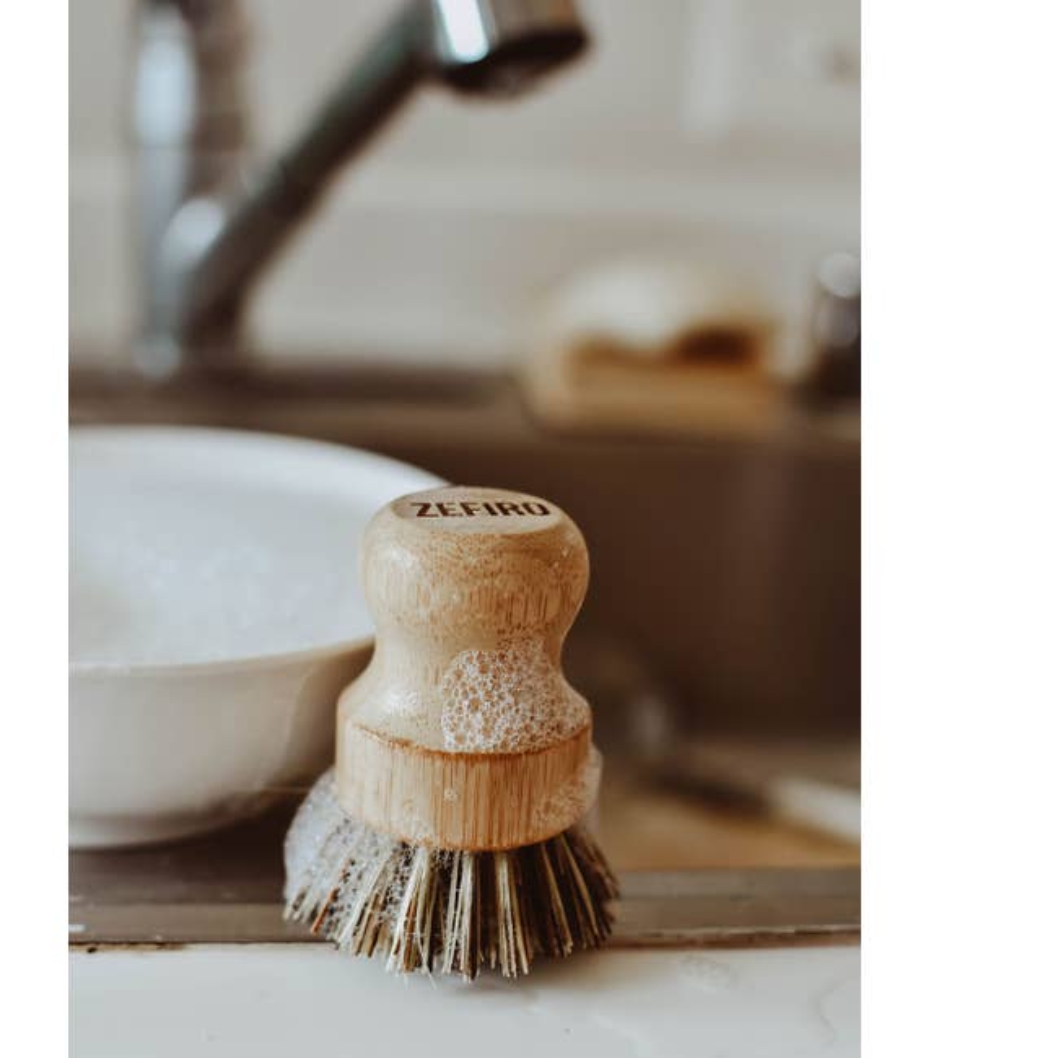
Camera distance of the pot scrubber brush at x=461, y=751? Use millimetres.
about 347 mm
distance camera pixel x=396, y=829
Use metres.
about 0.352 m
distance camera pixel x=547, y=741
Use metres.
about 0.354 m
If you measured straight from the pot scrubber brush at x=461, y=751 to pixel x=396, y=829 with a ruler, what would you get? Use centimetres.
about 1.9 cm
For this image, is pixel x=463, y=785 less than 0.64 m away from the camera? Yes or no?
yes
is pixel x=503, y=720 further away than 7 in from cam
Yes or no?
yes
